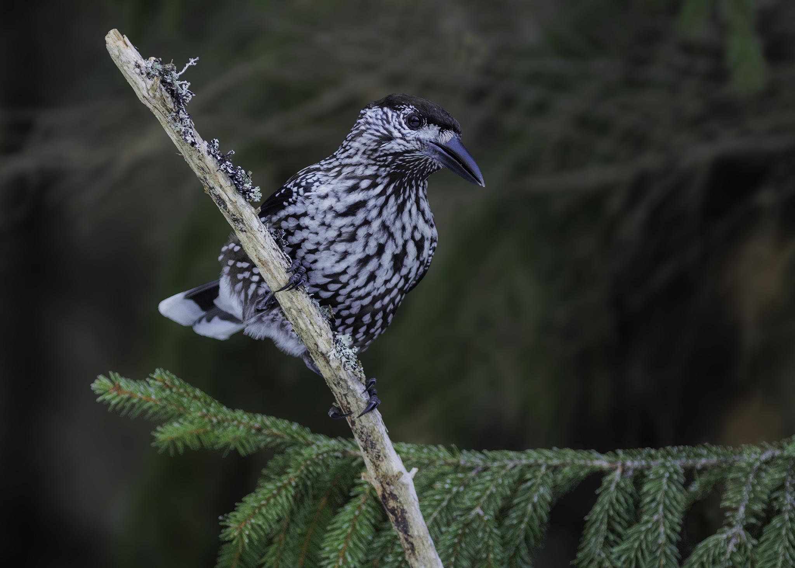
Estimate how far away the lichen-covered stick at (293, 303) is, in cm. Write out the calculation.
Opposite edges: (121, 33), (438, 567)
Physical size ≈ 40.1 cm
Size in pixels = √((438 − 121)² + (567 − 33)²) = 621 px
Focal length ≈ 10250 px
Depth = focal length × physical size ÷ size in pixels = 10250 × 40.1 ÷ 621 = 661.9 cm
